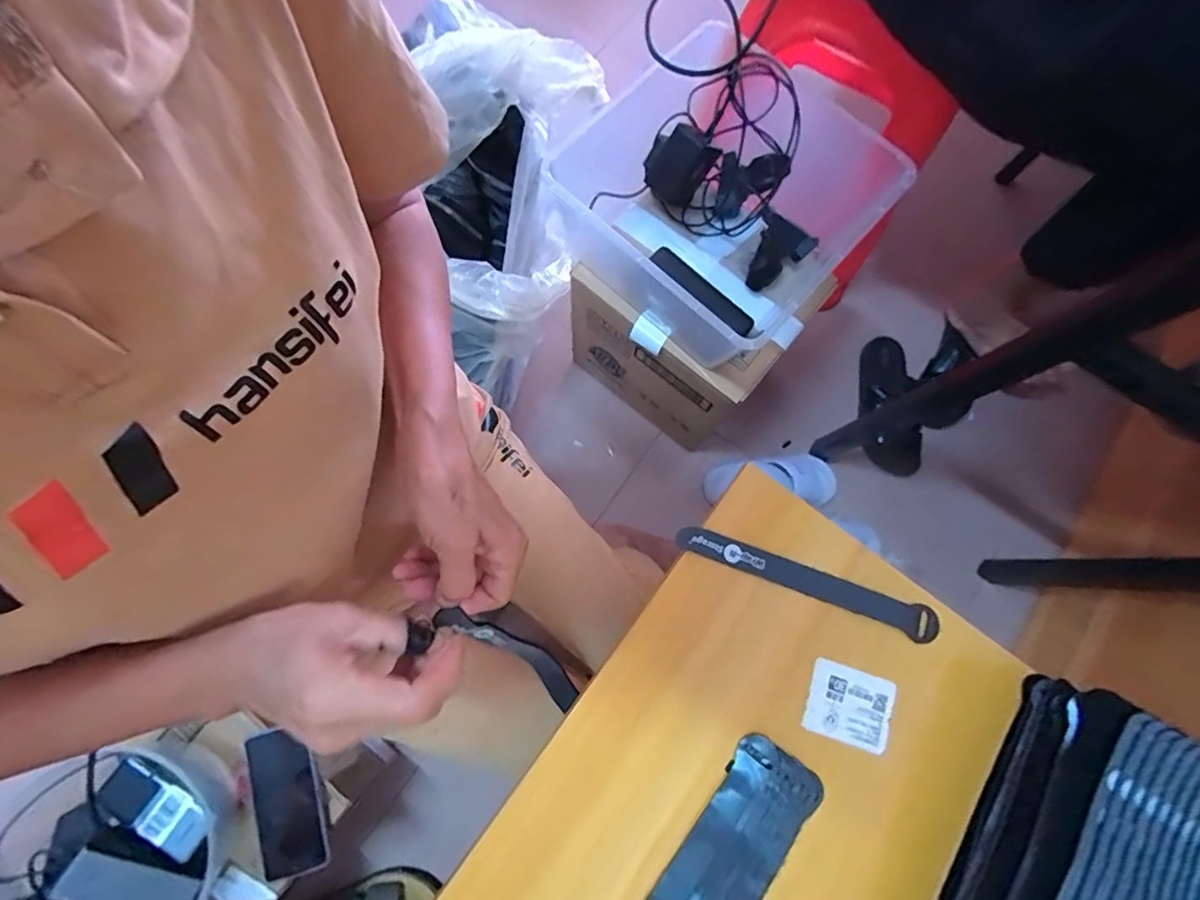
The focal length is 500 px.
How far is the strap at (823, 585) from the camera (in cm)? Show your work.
Opposite edges: (683, 529), (939, 632)
True size parallel to the image plane ≈ 20.3 cm
Size in the image = √((939 − 683)² + (632 − 529)²) = 276 px
Depth = focal length × true size / size in the image = 500 × 20.3 / 276 = 36.8 cm
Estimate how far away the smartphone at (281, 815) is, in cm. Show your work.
Opposite edges: (277, 730), (302, 875)
True size parallel to the image plane ≈ 17.9 cm
Size in the image = √((302 − 277)² + (875 − 730)²) = 147 px
Depth = focal length × true size / size in the image = 500 × 17.9 / 147 = 60.9 cm
